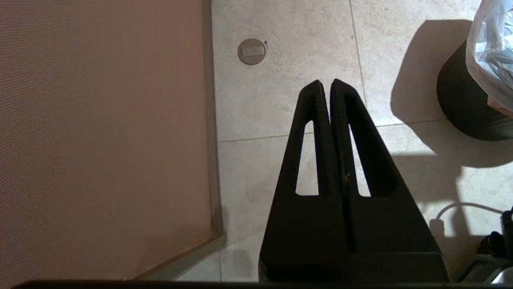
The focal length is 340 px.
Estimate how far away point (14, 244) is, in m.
0.22
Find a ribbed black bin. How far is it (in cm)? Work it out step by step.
Location: (478, 120)
Edge pixels: (443, 65), (506, 138)
Size in pixels = √((506 - 443)² + (138 - 65)²) = 96 px
Real size ≈ 17.8 cm
Distance = focal length × real size / size in pixels = 340 × 17.8 / 96 = 63.0 cm
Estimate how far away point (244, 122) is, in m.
0.69
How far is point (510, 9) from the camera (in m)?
0.42
